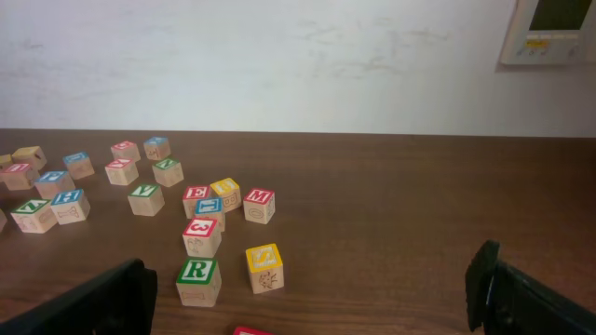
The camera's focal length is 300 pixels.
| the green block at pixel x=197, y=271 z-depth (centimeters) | 27.5 |
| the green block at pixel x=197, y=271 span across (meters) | 0.030 |
